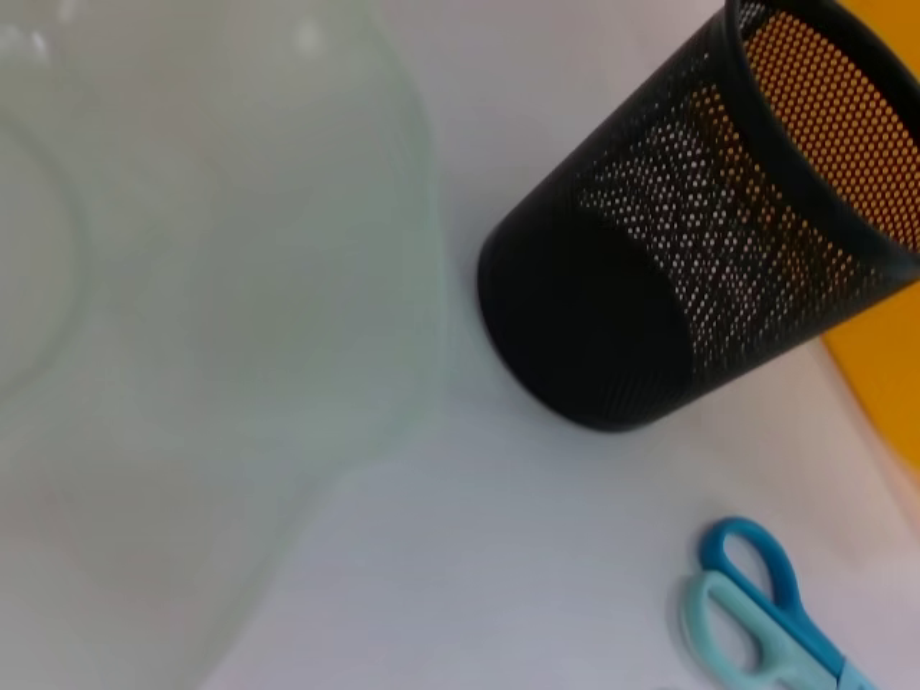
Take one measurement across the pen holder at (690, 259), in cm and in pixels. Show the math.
Physical size ≈ 12.7 cm
Opposite edges: (549, 407), (900, 64)
Size in pixels = √((900 - 549)² + (407 - 64)²) = 491 px
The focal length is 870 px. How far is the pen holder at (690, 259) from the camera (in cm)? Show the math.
Distance = focal length × physical size / size in pixels = 870 × 12.7 / 491 = 22.5 cm
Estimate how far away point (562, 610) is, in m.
0.224
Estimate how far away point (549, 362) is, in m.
0.242
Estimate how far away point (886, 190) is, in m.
0.234
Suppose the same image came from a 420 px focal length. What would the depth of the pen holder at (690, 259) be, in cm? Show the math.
Distance = focal length × physical size / size in pixels = 420 × 12.7 / 491 = 10.9 cm
